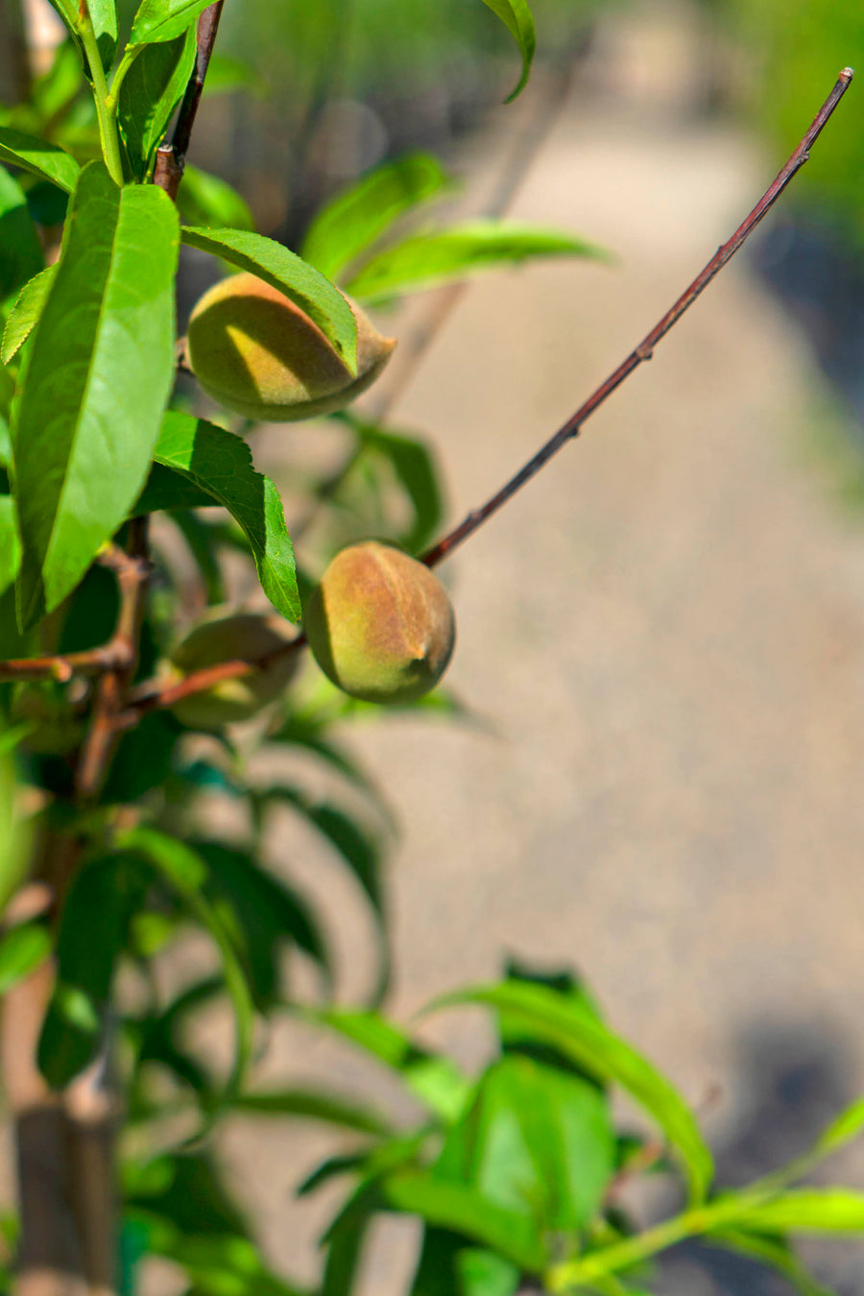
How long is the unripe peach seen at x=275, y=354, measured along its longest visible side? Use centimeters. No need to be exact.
5
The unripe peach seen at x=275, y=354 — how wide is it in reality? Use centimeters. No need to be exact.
3
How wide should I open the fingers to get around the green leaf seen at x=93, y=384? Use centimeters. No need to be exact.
3
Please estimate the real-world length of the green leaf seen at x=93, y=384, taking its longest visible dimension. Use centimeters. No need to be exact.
8
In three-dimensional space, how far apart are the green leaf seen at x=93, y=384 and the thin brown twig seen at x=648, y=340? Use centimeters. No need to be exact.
14
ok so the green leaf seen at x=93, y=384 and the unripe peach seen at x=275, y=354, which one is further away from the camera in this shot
unripe peach
